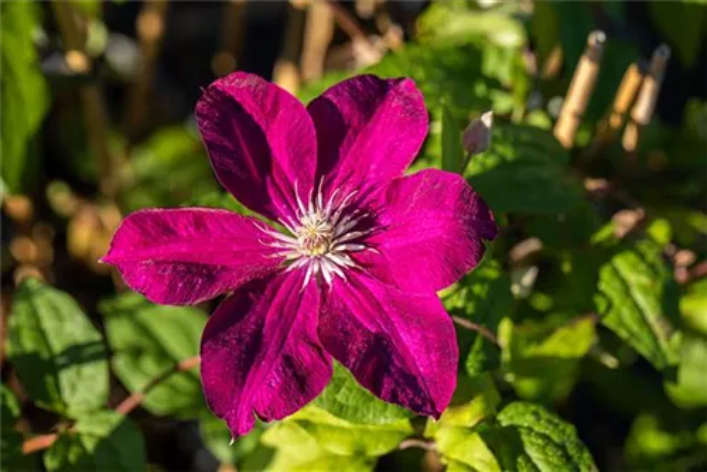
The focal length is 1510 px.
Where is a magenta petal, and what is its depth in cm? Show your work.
Position in the image: (190, 253)
Edge pixels: (103, 257), (280, 257)
Apparent size = 280 - 103 = 177 px
Actual size ≈ 5.5 cm
Distance = focal length · actual size / apparent size = 1510 · 5.5 / 177 = 46.9 cm
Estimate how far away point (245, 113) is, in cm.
47.9
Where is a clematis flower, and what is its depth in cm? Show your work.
Position in the image: (318, 250)
Edge pixels: (310, 400), (324, 92)
Apparent size = √((324 - 310)² + (400 - 92)²) = 308 px
Actual size ≈ 9.8 cm
Distance = focal length · actual size / apparent size = 1510 · 9.8 / 308 = 48.0 cm
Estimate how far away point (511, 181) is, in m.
0.523
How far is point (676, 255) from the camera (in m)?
0.632
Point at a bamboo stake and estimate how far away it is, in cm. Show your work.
Position in the image: (580, 91)
Edge pixels: (562, 143), (600, 31)
Apparent size = √((600 - 562)² + (143 - 31)²) = 118 px
Actual size ≈ 4.5 cm
Distance = focal length · actual size / apparent size = 1510 · 4.5 / 118 = 57.6 cm
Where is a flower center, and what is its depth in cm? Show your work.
Position in the image: (323, 236)
Edge pixels: (276, 256), (368, 214)
Apparent size = √((368 - 276)² + (256 - 214)²) = 101 px
Actual size ≈ 3.3 cm
Distance = focal length · actual size / apparent size = 1510 · 3.3 / 101 = 49.3 cm
